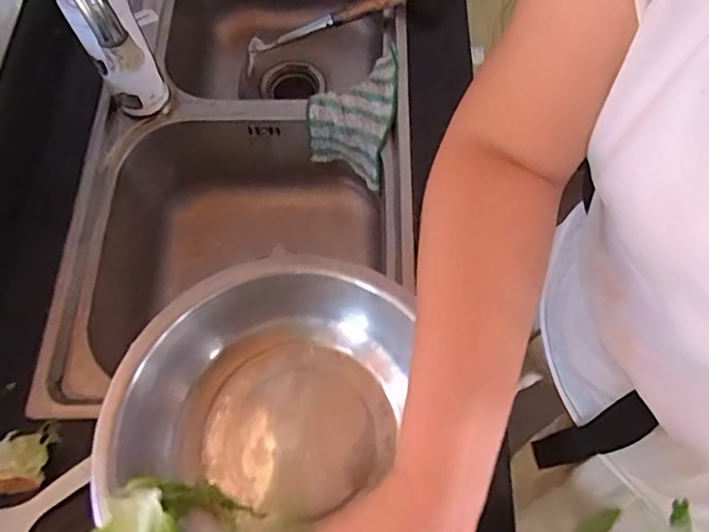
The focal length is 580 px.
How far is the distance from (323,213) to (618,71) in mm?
676

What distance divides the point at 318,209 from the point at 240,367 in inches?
15.07

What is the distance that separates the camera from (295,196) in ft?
2.915

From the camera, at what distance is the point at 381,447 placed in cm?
57.9

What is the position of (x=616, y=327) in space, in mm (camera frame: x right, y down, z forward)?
(188, 44, 405)

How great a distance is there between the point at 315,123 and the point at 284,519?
0.466 m

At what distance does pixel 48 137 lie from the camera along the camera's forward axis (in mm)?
761

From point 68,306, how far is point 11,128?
24.1cm

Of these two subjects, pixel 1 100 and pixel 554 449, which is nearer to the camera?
pixel 554 449

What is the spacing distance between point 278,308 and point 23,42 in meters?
0.478

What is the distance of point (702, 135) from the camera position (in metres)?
0.231

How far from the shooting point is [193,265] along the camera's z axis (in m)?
0.867

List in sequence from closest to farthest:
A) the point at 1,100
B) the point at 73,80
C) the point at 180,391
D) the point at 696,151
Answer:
the point at 696,151
the point at 180,391
the point at 1,100
the point at 73,80

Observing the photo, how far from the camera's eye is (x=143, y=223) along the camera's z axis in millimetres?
794

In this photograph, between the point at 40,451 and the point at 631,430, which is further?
the point at 40,451

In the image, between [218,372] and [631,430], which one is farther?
[218,372]

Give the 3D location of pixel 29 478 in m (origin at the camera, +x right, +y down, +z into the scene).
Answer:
(-0.297, 0.194, 0.554)

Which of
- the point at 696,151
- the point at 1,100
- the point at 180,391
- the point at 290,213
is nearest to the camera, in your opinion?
the point at 696,151

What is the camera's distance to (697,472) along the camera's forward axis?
42.3 cm

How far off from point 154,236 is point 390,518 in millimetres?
613

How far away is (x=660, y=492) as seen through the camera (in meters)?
0.469

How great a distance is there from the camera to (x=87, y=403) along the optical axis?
0.635 meters

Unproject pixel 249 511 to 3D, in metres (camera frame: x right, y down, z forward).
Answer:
(-0.098, 0.229, 0.559)
